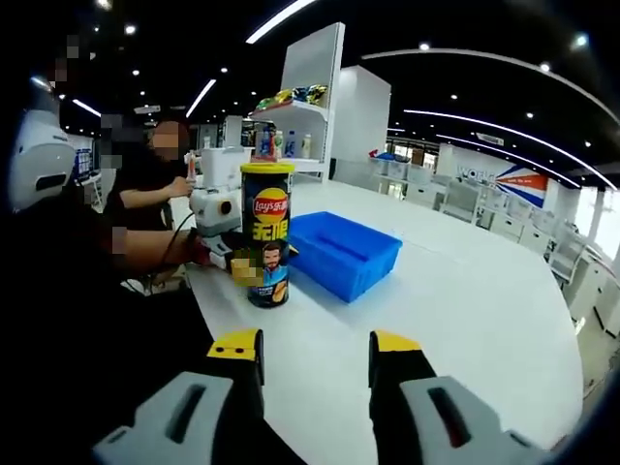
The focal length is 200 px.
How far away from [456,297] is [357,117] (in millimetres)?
3088

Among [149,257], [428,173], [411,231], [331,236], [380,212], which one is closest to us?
[149,257]

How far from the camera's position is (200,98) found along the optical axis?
3.830 meters

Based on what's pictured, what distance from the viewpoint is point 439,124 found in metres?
4.716

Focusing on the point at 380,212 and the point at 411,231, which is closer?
the point at 411,231

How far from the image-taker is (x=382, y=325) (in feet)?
0.935

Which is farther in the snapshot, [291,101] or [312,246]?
[291,101]

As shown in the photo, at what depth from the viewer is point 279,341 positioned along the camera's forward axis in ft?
0.795

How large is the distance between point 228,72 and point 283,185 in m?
4.739

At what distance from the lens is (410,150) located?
5423 mm

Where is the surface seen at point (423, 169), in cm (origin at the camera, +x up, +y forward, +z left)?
(86.4, 240.2, -138.7)

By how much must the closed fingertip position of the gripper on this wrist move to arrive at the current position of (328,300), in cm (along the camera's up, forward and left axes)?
(-5.9, 20.5, -0.3)

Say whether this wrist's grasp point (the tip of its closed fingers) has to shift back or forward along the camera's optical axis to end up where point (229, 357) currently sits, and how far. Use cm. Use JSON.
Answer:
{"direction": "back", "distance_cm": 6.1}

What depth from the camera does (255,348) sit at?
0.260 feet

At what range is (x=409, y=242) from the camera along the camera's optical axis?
1.945 ft

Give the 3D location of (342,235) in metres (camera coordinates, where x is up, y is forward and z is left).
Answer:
(-0.006, 0.509, -0.055)

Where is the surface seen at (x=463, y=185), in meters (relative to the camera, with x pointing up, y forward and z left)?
(0.543, 1.865, -1.624)

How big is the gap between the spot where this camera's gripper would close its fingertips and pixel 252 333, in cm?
5.8

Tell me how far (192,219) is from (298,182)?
87.9 centimetres

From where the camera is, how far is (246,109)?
500.0 centimetres

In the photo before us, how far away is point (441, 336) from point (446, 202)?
7.695 ft

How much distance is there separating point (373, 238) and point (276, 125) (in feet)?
5.021

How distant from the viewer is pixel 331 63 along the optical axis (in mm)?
1086

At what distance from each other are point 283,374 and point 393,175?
2.839 metres

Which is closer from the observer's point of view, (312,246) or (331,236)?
(312,246)

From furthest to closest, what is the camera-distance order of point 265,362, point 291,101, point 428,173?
point 428,173
point 291,101
point 265,362

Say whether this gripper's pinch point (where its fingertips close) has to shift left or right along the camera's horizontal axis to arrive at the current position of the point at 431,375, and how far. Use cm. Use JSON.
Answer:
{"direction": "right", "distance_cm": 3.2}
